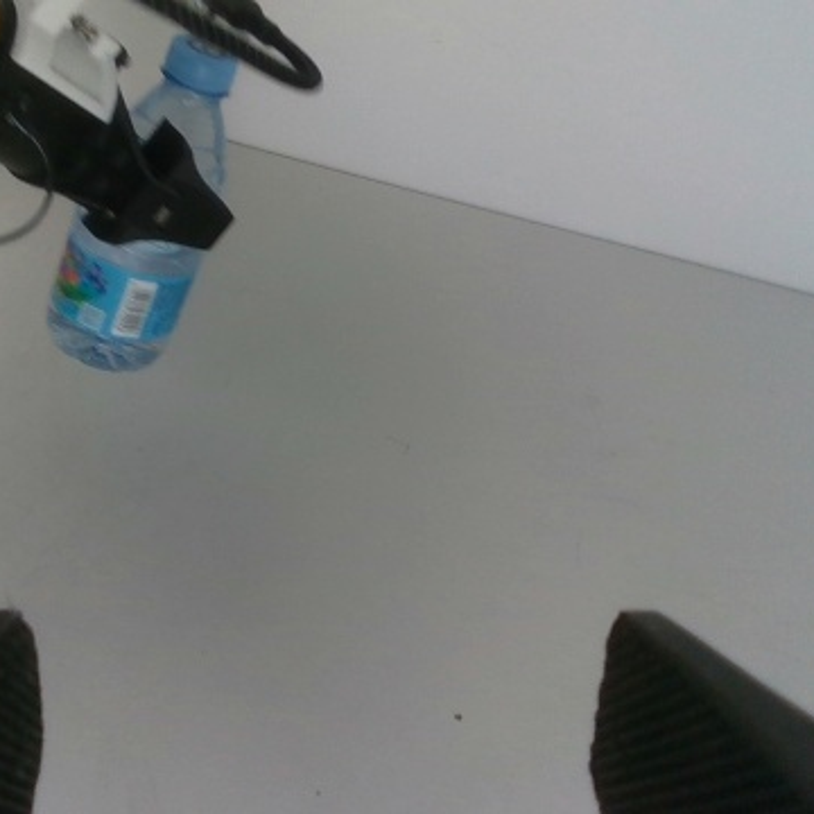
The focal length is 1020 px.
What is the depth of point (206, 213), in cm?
44.2
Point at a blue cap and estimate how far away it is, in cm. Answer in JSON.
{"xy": [202, 68], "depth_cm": 42.7}
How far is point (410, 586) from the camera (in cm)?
49.7
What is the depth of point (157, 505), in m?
0.542
